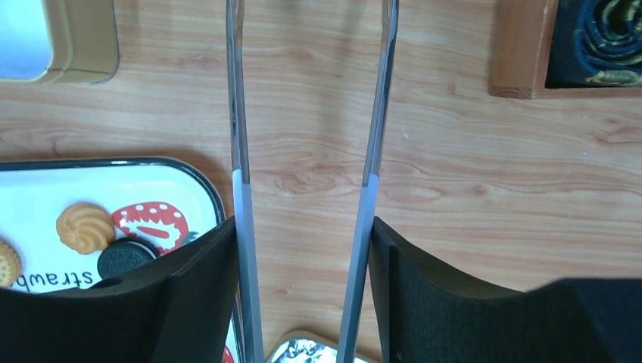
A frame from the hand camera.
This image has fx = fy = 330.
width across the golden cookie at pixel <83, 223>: 1.5 inches.
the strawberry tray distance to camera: 9.8 inches.
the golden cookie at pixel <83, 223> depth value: 9.6 inches.
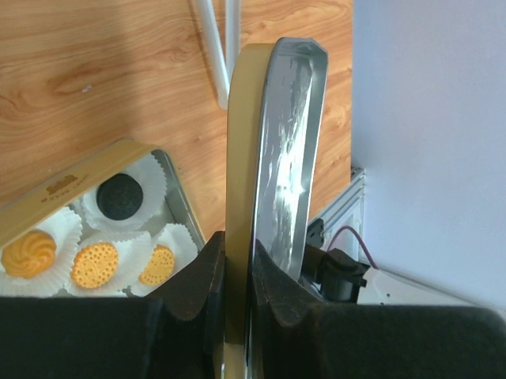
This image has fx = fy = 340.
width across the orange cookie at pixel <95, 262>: 1.7 inches.
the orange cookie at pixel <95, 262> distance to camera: 13.2 inches.
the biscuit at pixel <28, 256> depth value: 11.2 inches.
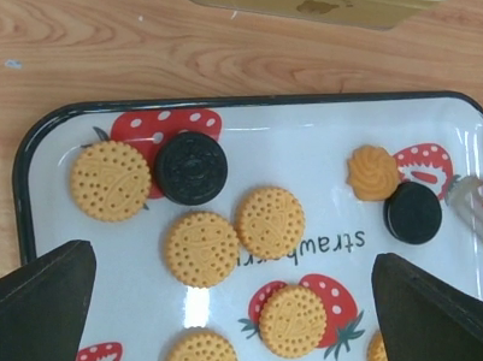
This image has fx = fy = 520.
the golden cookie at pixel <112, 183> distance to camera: 12.1 inches.
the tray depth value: 14.1 inches.
